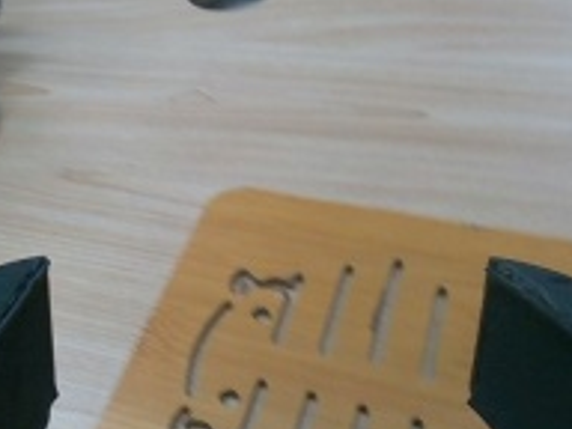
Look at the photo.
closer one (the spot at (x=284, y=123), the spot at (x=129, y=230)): spot at (x=129, y=230)
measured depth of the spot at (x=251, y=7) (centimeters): 35
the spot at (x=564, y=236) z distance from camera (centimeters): 23
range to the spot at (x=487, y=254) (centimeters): 22
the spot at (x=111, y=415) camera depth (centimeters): 19
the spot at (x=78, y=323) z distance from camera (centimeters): 21
